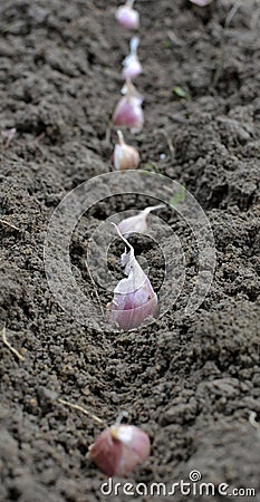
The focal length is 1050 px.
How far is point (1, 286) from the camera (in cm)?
43.0
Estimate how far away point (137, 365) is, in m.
0.430
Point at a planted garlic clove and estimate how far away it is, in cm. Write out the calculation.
Pixel: (132, 293)
Edge pixels: (114, 223), (132, 328)
Size in pixels = sqrt((132 - 114)**2 + (328 - 223)**2) = 107 px
True size ~ 4.5 cm
Distance from the camera = focal length * true size / size in pixels = 1050 * 4.5 / 107 = 44.2 cm
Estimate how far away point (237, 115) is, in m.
0.559
